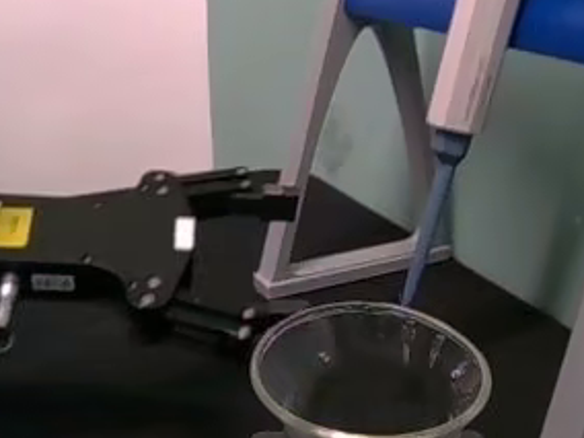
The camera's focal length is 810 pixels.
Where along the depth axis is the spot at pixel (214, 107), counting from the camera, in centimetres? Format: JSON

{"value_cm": 112.2}

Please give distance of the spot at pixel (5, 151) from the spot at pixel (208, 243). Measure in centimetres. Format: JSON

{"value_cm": 49.0}

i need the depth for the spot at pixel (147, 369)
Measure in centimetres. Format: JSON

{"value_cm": 50.0}

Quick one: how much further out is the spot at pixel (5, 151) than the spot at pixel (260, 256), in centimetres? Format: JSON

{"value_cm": 40.0}

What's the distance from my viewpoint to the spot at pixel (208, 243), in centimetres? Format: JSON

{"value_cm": 70.3}

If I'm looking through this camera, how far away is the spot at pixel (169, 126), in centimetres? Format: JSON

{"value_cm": 113.0}

